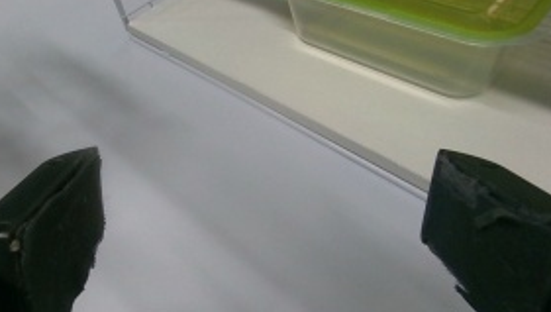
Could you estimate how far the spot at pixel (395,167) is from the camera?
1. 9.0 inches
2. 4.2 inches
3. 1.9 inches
1.
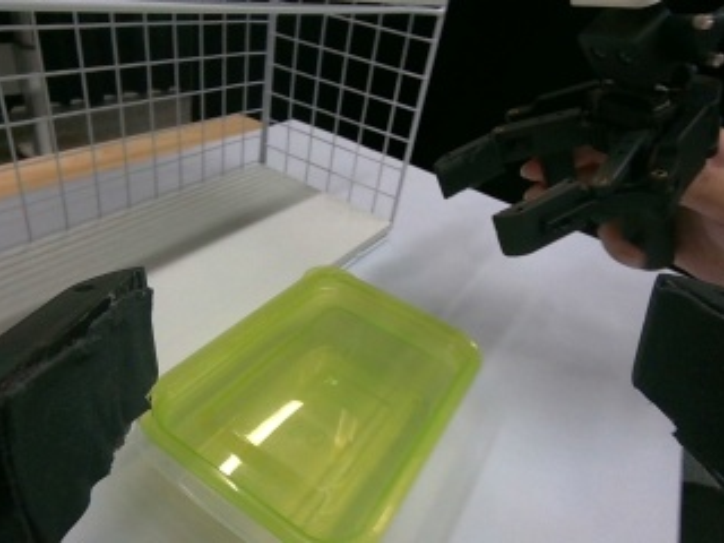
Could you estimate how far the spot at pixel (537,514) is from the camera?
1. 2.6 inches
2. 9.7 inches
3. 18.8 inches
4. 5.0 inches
2.
